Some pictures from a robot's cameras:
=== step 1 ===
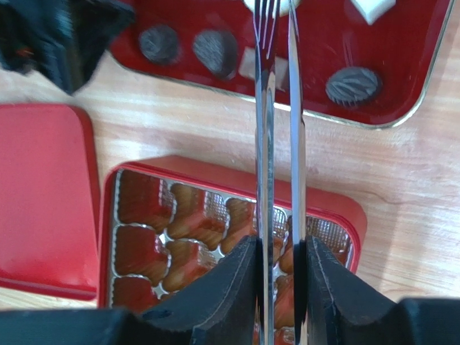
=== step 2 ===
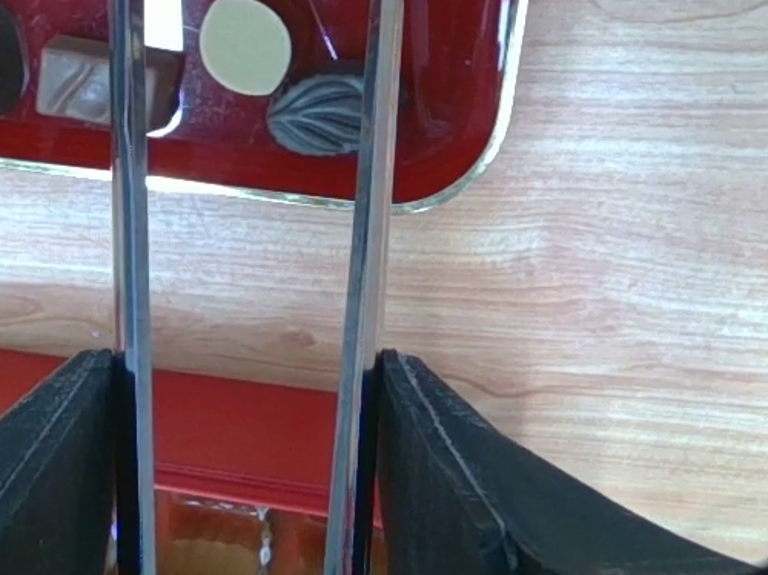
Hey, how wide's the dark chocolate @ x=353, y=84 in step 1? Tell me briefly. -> About 0.03 m across.
